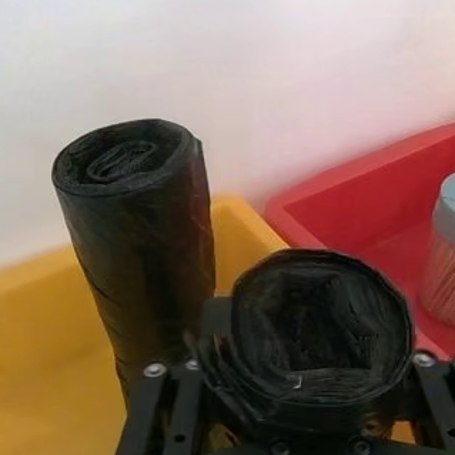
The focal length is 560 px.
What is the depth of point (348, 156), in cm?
36.6
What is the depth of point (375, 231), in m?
0.389
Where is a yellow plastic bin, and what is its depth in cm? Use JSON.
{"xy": [9, 387], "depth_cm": 28.4}
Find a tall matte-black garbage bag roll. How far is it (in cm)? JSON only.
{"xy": [129, 180], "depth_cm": 17.4}
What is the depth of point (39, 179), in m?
0.250
